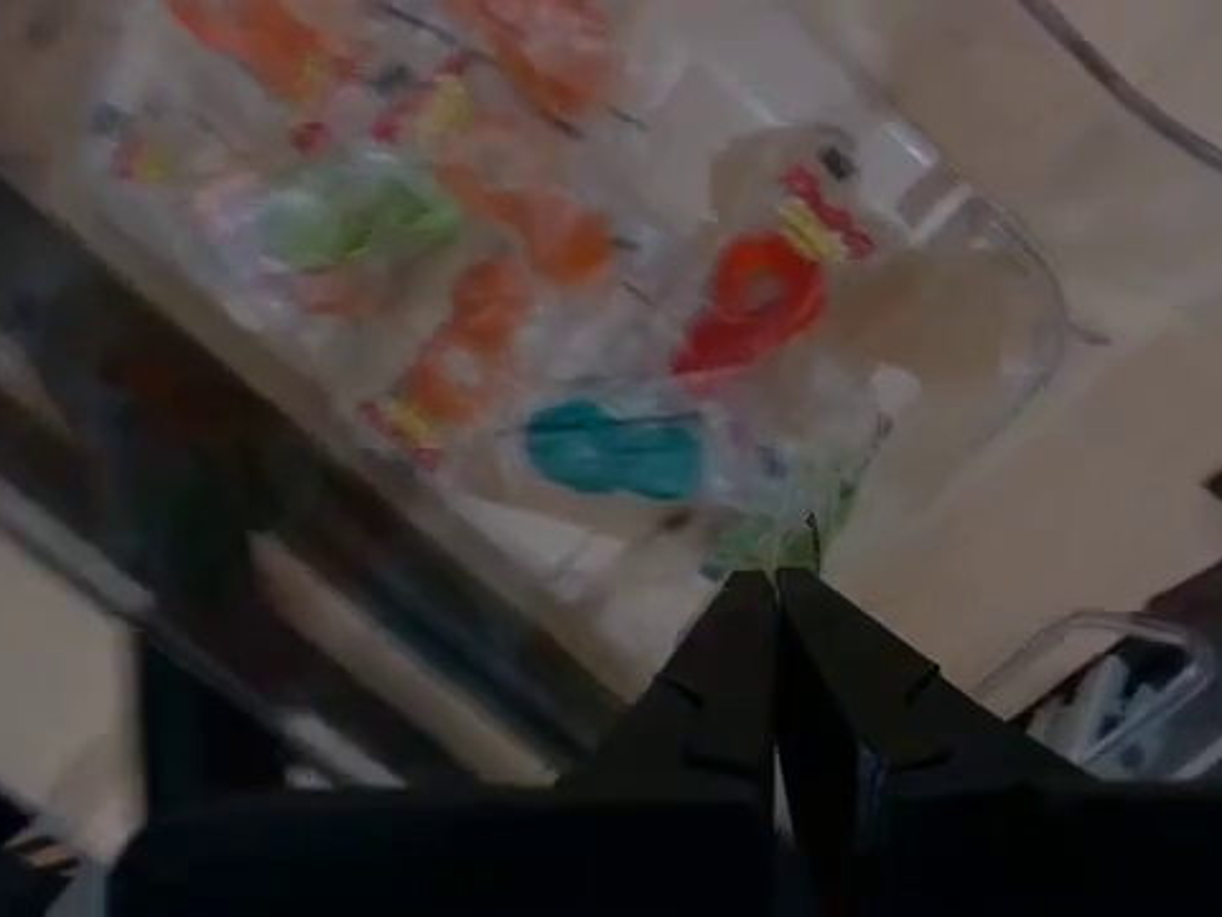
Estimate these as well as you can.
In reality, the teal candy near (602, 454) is 2 centimeters wide.
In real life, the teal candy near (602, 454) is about 5 centimeters long.
